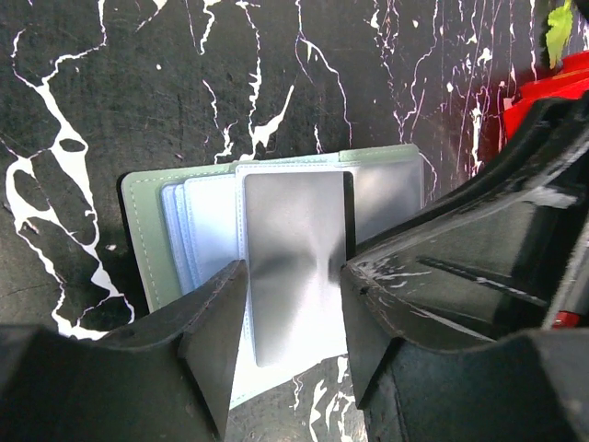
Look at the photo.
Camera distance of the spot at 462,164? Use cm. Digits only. 25
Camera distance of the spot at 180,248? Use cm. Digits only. 14
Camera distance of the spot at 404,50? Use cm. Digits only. 21
